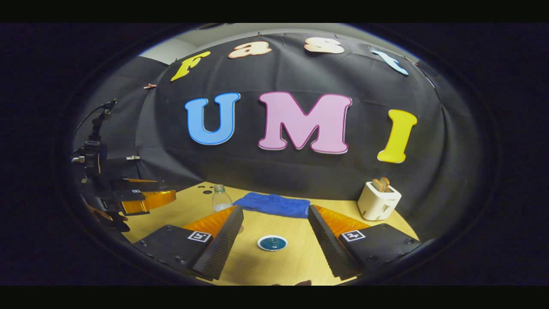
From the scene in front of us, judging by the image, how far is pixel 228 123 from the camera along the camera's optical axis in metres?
0.612

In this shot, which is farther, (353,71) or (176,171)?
(176,171)

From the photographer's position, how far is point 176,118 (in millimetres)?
670

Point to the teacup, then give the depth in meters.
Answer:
(272, 243), 0.357 meters

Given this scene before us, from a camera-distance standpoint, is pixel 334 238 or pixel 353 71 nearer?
pixel 334 238

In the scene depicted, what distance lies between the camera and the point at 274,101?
559 millimetres

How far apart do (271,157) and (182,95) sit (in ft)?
2.422

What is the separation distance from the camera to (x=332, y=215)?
0.113 meters

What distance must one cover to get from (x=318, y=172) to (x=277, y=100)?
0.408 m

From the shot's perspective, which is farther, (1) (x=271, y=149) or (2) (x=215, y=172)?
(2) (x=215, y=172)

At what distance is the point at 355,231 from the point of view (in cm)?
7.1

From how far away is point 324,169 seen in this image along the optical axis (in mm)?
584

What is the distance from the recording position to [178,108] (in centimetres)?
65.7

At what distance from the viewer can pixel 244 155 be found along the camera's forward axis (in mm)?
644

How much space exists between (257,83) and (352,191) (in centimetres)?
76.9

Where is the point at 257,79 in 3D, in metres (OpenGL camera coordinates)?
(-0.092, 0.442, -0.569)

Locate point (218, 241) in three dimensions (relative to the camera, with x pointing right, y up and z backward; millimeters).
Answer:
(-37, -62, -68)

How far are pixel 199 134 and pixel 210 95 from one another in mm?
250
